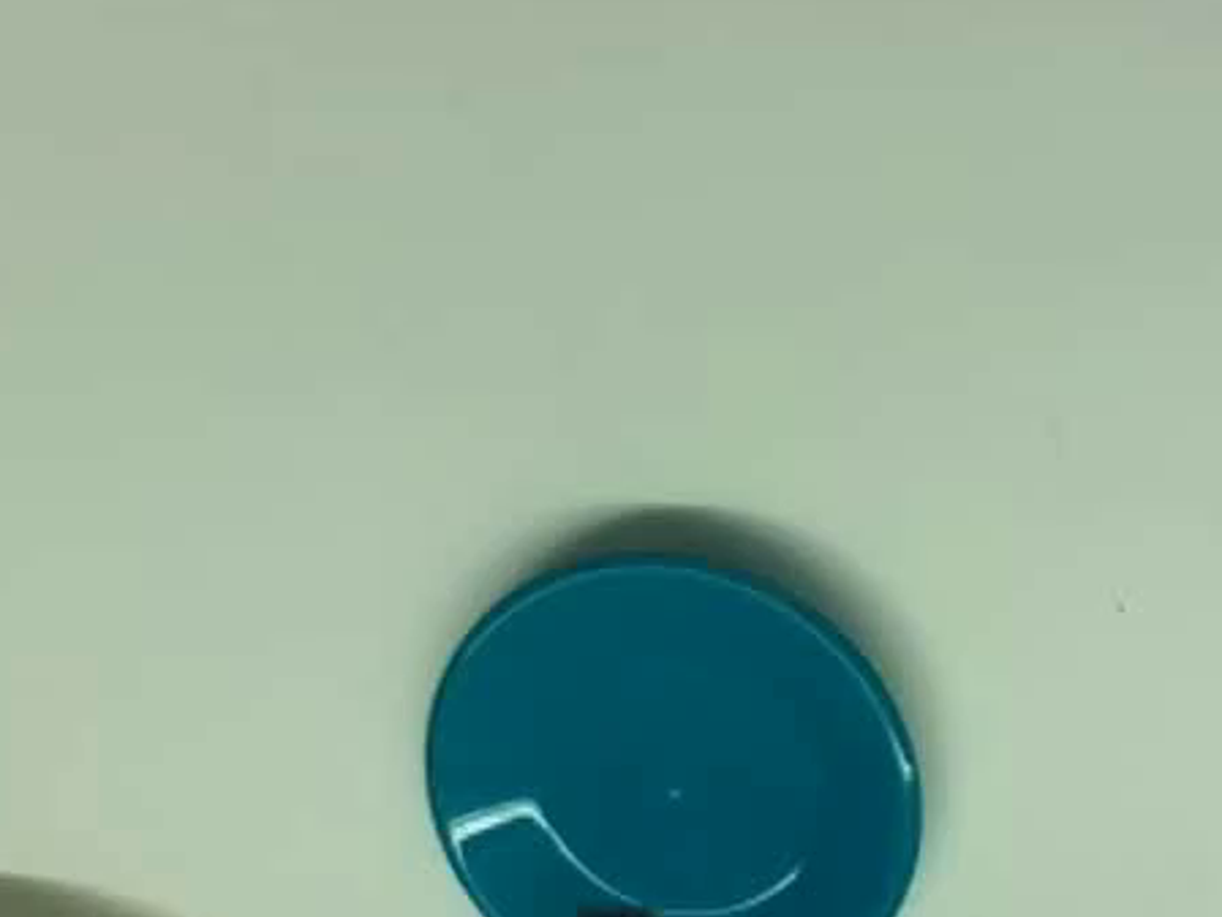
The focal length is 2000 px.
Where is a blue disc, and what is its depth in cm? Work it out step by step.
Location: (668, 730)
Opposite edges: (440, 690), (911, 875)
Apparent size = √((911 - 440)² + (875 - 690)²) = 506 px
Physical size ≈ 9.9 cm
Distance from the camera = focal length × physical size / apparent size = 2000 × 9.9 / 506 = 39.1 cm
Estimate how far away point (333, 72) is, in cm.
36.6
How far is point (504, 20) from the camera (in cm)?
35.7
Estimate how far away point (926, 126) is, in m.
0.35
